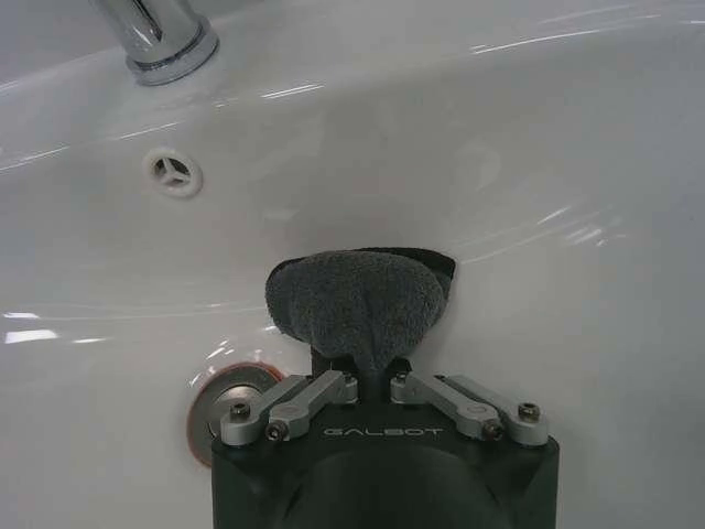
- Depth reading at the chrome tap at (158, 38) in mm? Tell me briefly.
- 213 millimetres from the camera.
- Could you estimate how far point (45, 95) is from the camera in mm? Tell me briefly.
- The camera is 262 millimetres from point (45, 95).
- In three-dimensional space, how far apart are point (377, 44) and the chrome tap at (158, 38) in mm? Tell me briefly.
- Roughly 110 millimetres in a straight line.
